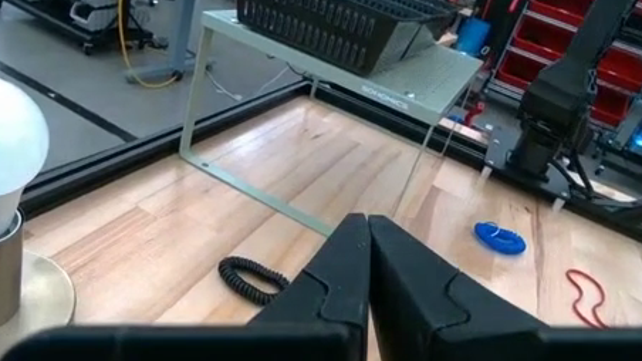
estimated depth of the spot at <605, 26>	56.8 centimetres
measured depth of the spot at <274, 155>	54.5 centimetres
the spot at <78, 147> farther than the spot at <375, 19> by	155.6 centimetres
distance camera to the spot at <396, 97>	36.1 centimetres
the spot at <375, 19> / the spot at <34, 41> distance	295.4 centimetres
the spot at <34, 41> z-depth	264.7 centimetres
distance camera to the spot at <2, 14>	285.3 centimetres
